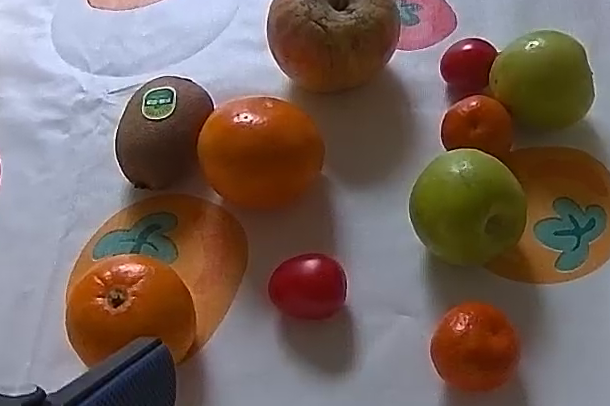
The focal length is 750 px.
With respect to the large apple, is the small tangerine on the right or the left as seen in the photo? right
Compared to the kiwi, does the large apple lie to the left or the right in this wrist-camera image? right
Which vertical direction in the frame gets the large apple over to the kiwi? down
